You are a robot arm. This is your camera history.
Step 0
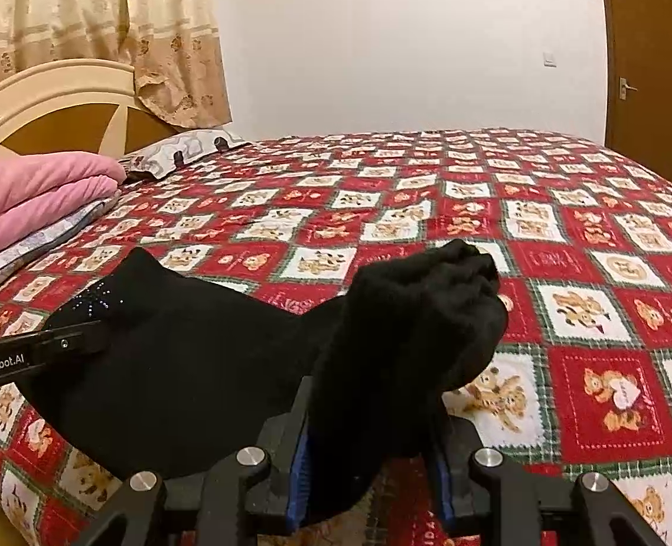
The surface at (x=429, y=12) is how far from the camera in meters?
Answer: 1.82m
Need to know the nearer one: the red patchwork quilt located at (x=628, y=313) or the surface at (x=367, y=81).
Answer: the red patchwork quilt located at (x=628, y=313)
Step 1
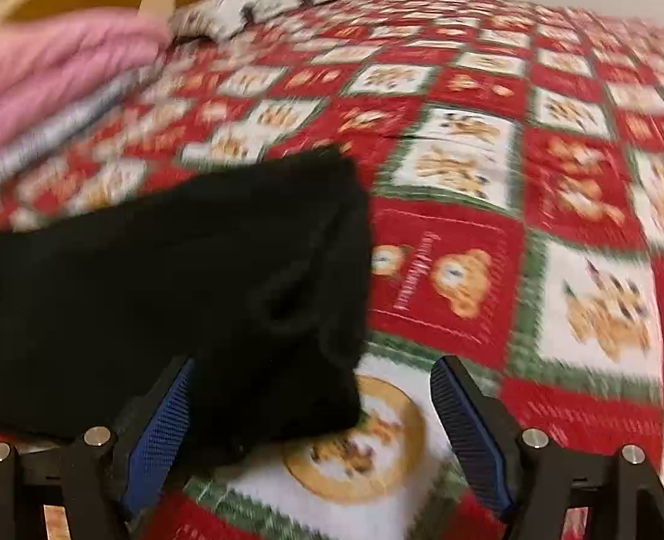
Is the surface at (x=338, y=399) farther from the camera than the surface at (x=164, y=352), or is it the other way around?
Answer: the surface at (x=164, y=352)
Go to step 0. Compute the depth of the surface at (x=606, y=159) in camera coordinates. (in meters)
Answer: 0.77m
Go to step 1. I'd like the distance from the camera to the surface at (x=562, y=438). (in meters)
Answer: 0.11m
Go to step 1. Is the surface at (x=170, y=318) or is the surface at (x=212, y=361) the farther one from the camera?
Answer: the surface at (x=170, y=318)
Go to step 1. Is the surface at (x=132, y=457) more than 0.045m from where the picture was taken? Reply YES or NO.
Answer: YES
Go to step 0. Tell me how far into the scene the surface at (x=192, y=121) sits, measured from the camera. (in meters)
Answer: 1.60m
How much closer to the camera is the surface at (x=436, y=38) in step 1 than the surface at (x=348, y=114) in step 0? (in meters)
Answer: 1.73m
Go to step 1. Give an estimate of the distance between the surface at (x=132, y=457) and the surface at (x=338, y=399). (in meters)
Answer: 0.08m
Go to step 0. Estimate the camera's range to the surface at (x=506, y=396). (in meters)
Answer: 0.21m
